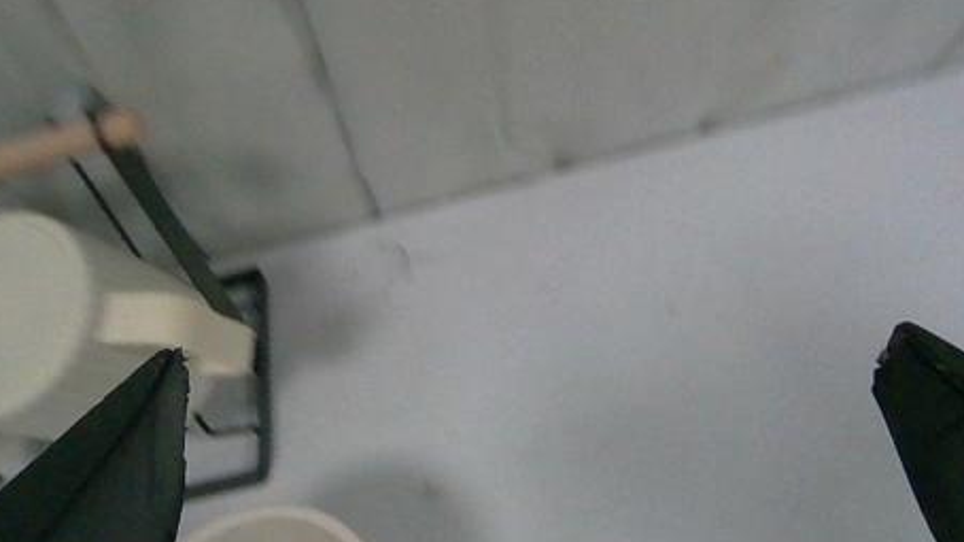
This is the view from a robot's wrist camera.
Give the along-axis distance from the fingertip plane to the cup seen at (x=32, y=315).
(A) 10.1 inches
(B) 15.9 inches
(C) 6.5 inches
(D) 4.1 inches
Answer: C
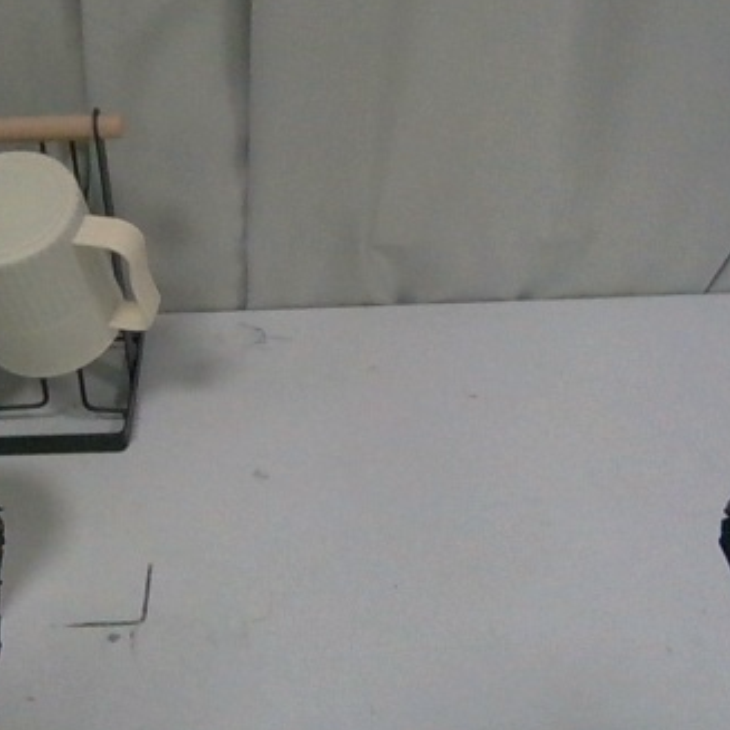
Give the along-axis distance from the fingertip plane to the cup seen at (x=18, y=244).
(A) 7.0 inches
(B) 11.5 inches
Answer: B
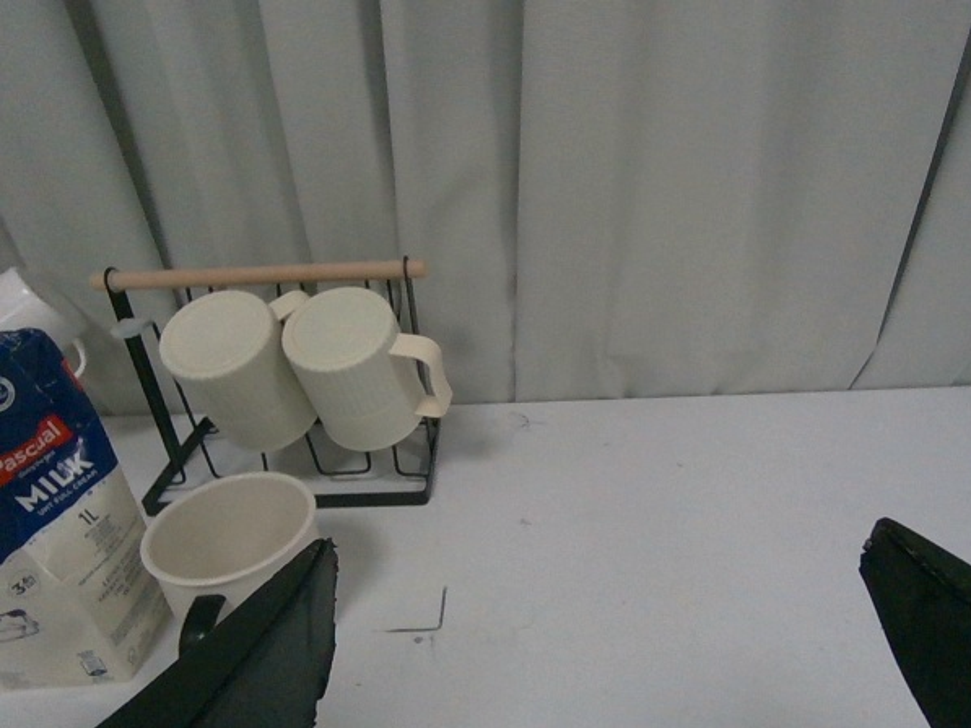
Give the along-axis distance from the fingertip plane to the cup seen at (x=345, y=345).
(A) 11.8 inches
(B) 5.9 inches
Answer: A
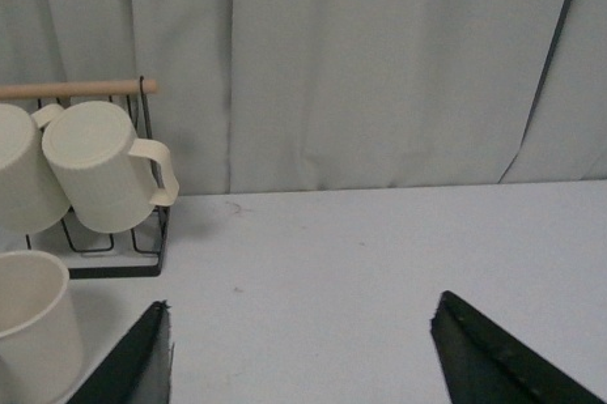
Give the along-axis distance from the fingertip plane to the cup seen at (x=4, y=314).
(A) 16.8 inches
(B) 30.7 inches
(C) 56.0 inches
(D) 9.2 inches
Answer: D
